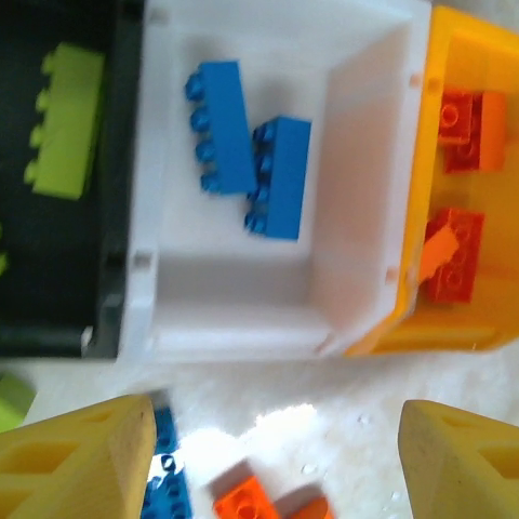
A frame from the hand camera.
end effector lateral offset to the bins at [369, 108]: Right: 1.8in.
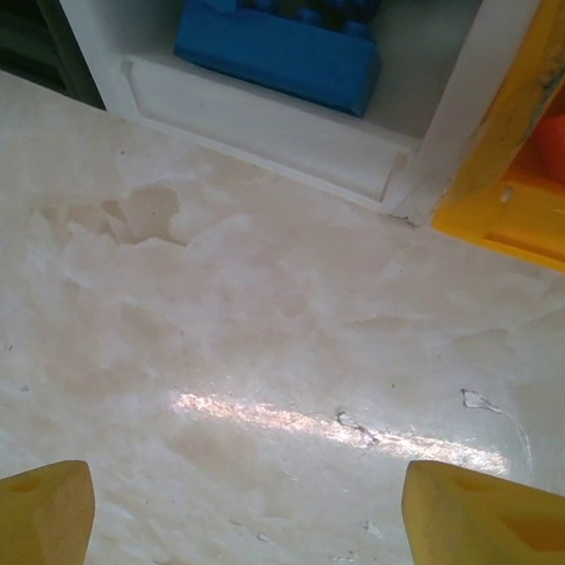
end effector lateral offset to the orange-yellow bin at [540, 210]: Right: 3.2in.
